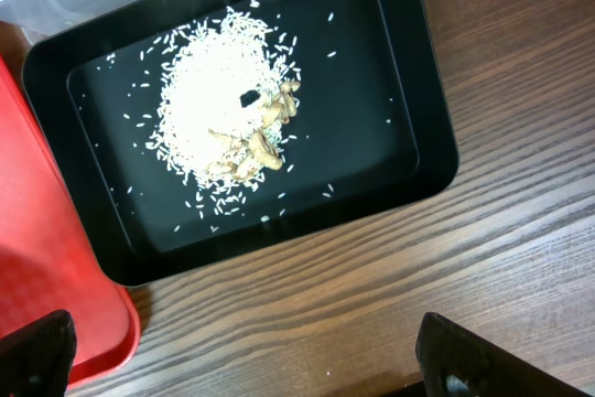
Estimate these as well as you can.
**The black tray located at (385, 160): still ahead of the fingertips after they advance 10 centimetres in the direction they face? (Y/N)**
Y.

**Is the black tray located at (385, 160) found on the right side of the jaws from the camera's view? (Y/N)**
Y.

